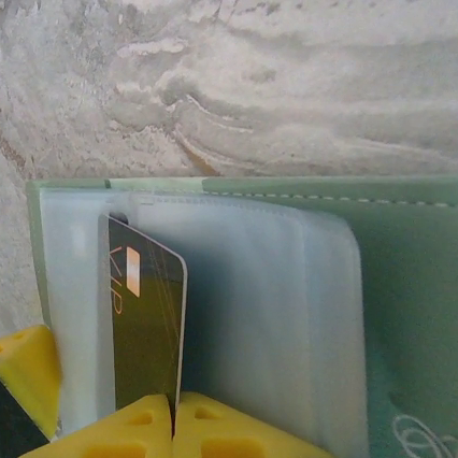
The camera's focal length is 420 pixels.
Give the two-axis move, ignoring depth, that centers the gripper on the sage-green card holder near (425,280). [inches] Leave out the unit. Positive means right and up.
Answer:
(1.4, 1.7)
